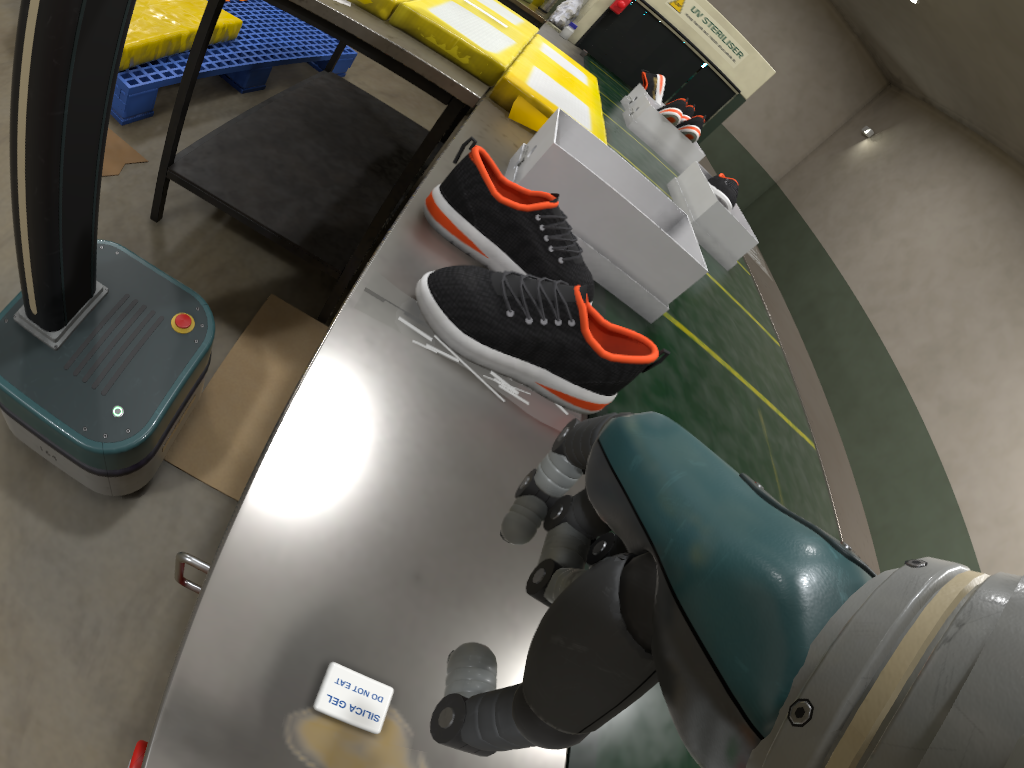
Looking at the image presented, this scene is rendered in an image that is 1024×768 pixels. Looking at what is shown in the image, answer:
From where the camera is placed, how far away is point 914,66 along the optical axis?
3116 mm

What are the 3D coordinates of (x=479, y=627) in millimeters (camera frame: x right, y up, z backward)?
(-21, -158, -301)

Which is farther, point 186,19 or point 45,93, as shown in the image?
point 186,19

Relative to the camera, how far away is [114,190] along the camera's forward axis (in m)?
1.05

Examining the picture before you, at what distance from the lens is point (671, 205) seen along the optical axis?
0.75 metres

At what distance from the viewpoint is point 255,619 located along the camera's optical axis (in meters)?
0.22

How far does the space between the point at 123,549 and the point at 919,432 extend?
4.04 meters

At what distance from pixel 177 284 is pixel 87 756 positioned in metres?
0.91

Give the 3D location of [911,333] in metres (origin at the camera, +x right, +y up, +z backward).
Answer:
(3.086, 0.390, -3.034)

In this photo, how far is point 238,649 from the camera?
0.21m

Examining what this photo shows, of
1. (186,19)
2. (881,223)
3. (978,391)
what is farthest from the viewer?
(881,223)

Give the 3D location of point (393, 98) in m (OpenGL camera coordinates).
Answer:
(-0.622, 1.500, -2.311)

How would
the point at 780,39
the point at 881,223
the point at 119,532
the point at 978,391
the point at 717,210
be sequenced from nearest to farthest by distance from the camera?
the point at 119,532 < the point at 717,210 < the point at 978,391 < the point at 881,223 < the point at 780,39

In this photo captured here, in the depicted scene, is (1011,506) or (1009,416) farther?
(1009,416)

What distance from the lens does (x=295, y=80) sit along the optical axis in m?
1.88

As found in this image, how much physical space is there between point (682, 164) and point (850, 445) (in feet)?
9.06

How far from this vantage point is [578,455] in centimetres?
16.6

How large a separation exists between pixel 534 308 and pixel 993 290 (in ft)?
13.46

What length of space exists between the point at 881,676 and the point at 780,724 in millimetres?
17

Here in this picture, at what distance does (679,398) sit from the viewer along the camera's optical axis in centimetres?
64.4

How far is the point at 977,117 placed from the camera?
262.8cm

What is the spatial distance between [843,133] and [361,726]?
22.132 ft

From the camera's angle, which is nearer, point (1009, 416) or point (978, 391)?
point (1009, 416)
